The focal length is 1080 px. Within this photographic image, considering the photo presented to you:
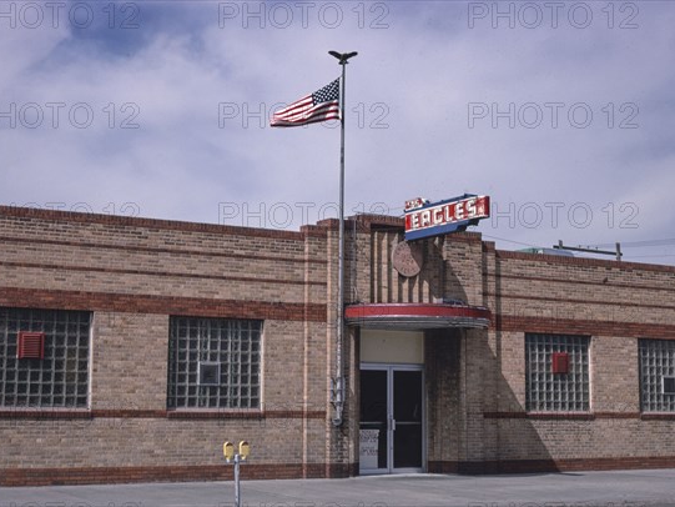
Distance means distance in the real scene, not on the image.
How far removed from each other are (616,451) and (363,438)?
7.72m

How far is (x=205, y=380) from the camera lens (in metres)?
23.5

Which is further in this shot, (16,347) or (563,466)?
(563,466)

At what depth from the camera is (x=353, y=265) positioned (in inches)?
989

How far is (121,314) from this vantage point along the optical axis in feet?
74.0

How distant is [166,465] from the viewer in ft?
74.6

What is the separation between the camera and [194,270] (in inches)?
923

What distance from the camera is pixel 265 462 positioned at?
23.8 metres

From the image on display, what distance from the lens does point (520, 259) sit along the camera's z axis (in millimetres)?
27971

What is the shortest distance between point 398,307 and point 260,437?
418 cm

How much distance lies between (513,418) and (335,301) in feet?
19.8

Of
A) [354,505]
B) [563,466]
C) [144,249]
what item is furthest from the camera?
[563,466]

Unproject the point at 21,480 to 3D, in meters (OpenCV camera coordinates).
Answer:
(-6.18, 4.44, 21.24)

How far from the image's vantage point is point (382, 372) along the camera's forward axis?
2622 cm

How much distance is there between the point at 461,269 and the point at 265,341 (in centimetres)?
546

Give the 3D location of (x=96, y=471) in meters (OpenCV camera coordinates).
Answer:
(-4.89, 4.42, 22.01)

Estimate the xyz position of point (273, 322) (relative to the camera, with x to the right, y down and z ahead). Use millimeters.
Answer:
(-1426, 1552, 24285)

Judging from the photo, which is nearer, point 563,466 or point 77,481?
point 77,481

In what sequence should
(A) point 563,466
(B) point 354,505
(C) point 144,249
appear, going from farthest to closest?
(A) point 563,466 > (C) point 144,249 > (B) point 354,505

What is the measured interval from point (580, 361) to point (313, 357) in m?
8.27

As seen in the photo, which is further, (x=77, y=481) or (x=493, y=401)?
(x=493, y=401)

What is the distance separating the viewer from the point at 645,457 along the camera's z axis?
97.3 ft

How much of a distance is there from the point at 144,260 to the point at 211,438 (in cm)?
409
